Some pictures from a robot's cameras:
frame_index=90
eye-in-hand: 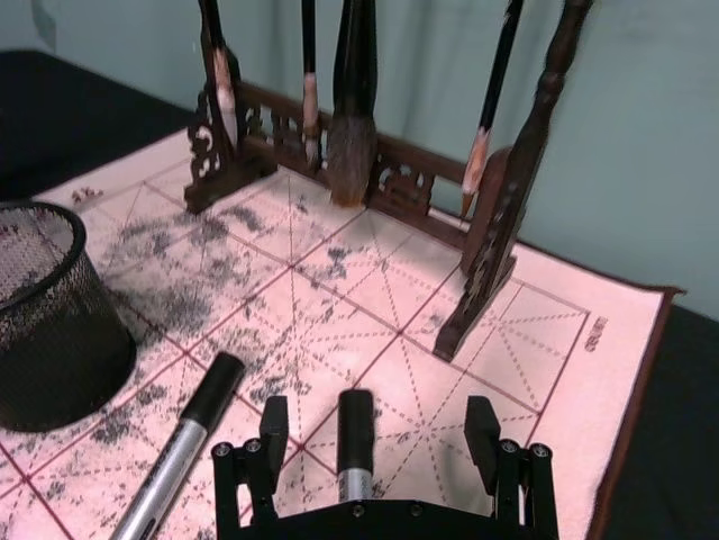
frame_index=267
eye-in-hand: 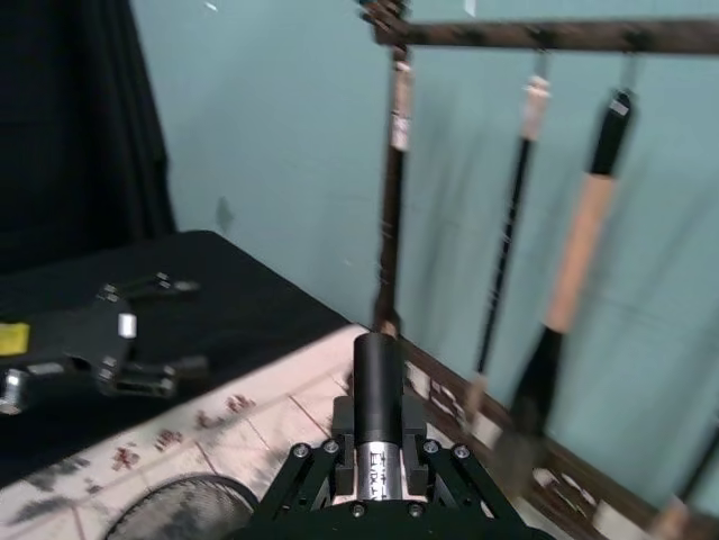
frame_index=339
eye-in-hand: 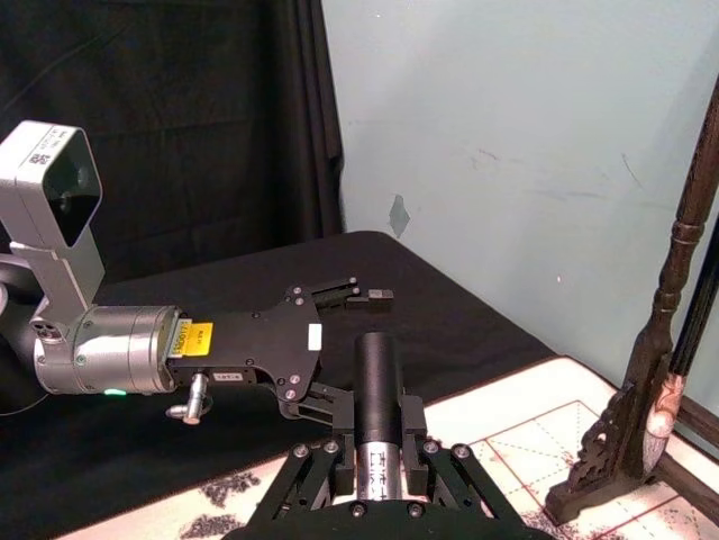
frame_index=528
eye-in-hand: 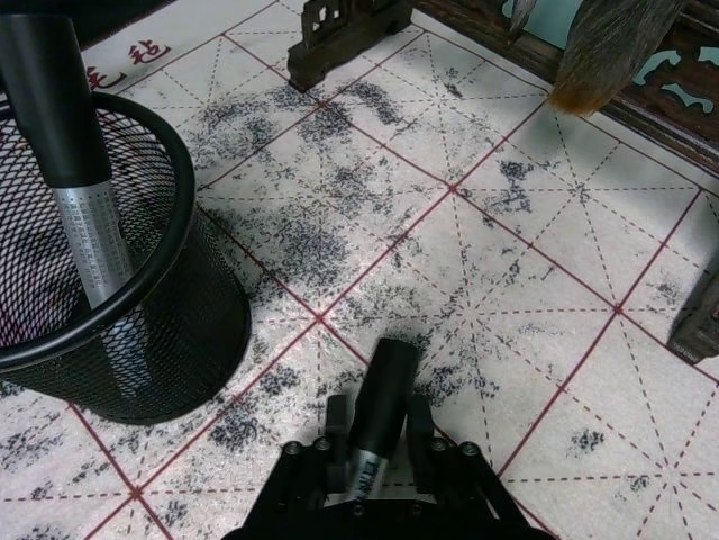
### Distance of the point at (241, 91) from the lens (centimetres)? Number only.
27.2

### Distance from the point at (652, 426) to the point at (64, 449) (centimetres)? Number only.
24.1

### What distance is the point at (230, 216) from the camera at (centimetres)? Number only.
22.9

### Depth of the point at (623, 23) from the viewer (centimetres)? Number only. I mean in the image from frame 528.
14.4

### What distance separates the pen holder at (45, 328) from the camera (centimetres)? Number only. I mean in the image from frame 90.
20.6

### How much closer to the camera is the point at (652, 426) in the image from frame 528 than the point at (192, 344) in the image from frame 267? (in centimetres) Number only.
34.4

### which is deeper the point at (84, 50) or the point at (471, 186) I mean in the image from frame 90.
point at (84, 50)

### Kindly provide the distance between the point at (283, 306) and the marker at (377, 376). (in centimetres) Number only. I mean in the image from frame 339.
14.7

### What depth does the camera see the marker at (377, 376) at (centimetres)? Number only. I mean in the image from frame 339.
16.5

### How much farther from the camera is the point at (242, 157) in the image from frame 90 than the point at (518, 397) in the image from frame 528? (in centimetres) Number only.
21.1

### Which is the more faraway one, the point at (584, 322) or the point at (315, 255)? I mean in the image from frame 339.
point at (315, 255)

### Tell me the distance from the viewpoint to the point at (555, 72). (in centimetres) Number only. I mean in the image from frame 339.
39.6

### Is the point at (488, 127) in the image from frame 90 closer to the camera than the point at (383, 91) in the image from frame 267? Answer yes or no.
Yes.

